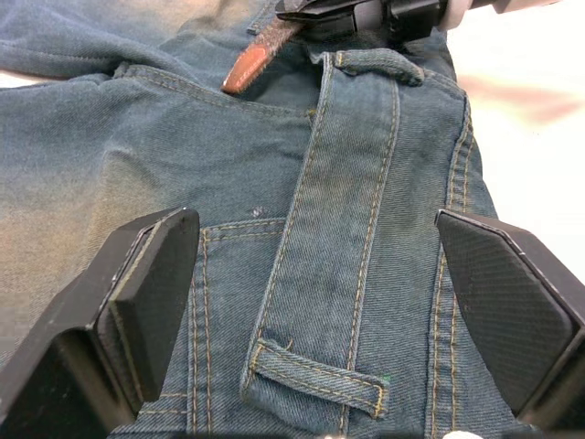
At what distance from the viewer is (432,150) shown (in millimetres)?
202

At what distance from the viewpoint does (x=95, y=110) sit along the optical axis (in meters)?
0.227

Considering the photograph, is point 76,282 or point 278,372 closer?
point 76,282

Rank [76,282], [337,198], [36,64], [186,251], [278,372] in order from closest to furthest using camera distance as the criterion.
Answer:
1. [76,282]
2. [186,251]
3. [278,372]
4. [337,198]
5. [36,64]

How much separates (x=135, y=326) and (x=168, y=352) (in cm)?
1.7

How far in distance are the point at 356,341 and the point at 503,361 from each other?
0.247 feet

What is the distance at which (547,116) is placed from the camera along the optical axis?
248mm

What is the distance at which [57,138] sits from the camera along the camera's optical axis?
21.7cm

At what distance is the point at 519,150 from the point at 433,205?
9.1 centimetres

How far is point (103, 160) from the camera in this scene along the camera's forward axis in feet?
0.672

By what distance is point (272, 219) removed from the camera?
0.180 meters

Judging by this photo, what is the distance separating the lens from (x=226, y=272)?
16.5 cm

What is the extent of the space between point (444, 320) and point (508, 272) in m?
0.088

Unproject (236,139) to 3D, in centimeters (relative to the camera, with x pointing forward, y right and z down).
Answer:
(21.2, -3.3, -4.7)

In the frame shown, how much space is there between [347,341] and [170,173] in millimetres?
127

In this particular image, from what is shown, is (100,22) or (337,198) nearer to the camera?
(337,198)

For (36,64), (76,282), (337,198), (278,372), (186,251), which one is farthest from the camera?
(36,64)

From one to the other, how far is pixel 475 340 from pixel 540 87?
267mm

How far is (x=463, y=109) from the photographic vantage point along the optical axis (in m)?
0.221

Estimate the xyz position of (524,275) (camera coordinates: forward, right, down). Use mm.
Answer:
(66, 43, 10)

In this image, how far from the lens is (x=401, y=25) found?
237 millimetres

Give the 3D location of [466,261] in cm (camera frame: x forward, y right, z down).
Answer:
(8.6, 4.2, 1.0)
